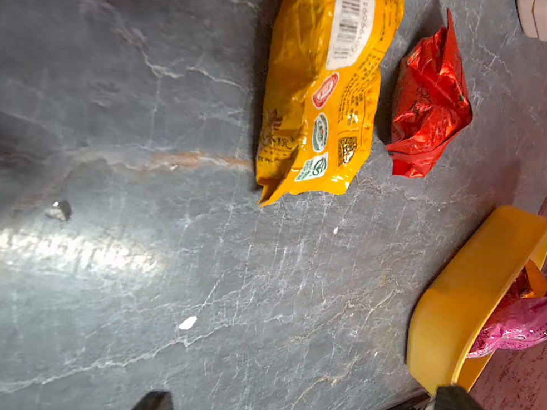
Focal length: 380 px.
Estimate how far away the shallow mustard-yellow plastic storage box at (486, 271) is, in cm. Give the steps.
True size ≈ 22.2 cm
Endpoints: (422, 385), (522, 210)
Size in the image = sqrt((522 - 422)^2 + (385 - 210)^2) = 202 px
Depth = focal length * true size / size in the image = 380 * 22.2 / 202 = 41.8 cm
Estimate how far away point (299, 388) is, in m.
0.283
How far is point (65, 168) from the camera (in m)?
0.114
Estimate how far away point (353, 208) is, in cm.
24.1
